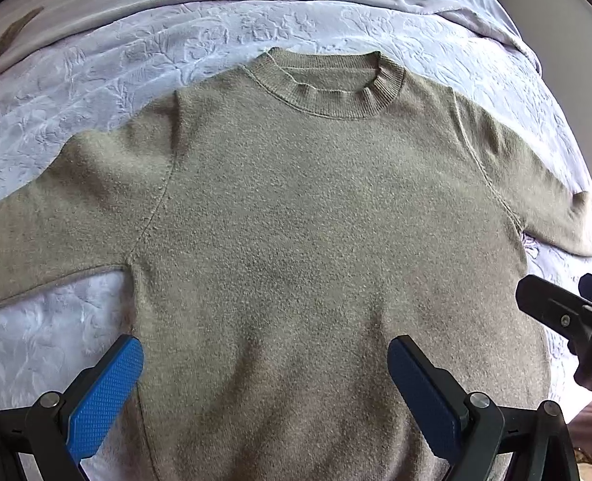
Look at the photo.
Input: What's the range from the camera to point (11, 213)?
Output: 20.4 cm.
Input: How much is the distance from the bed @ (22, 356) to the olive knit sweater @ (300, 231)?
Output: 29.0 cm.
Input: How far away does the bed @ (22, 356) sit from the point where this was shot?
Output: 17.1 cm.
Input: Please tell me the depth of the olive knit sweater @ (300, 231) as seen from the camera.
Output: 23.7 cm.
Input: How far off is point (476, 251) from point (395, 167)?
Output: 11.8 cm.
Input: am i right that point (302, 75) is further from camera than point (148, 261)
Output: Yes.
